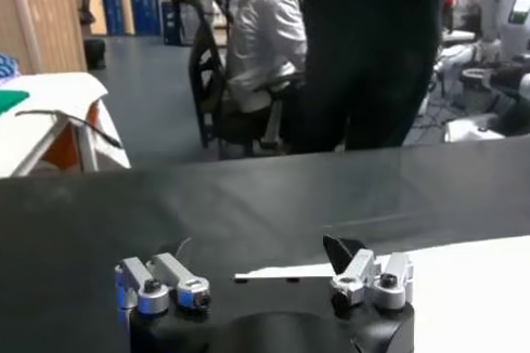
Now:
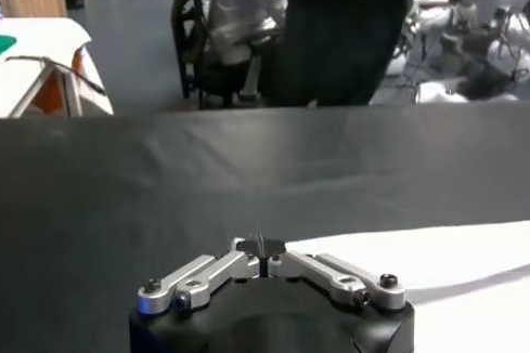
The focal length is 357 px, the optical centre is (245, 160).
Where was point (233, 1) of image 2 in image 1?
[251, 49]
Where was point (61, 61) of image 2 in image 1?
[74, 113]
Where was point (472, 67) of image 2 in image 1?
[500, 103]
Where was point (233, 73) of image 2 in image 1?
[253, 120]
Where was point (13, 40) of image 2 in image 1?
[26, 95]
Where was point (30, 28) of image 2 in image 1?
[46, 83]
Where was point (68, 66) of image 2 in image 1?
[82, 119]
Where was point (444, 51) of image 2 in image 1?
[466, 89]
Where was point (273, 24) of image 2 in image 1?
[293, 69]
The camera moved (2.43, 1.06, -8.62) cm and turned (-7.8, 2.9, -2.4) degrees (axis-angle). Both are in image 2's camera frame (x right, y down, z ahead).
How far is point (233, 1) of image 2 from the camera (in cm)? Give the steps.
Match in image 1: (251, 49)
Lens distortion: small
Corrected for the turn = (251, 49) rotated by (7.8, -2.9, 2.4) degrees = (239, -7)
Parallax in y = -7 - 1 = -8 px, too small to triangulate
Depth by eye ≈ 146.3 cm
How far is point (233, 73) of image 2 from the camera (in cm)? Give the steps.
Match in image 1: (253, 120)
Lens distortion: small
Corrected for the turn = (253, 120) rotated by (7.8, -2.9, 2.4) degrees = (238, 70)
Parallax in x = 238 - 233 = 5 px, too small to triangulate
Depth by eye ≈ 159.8 cm
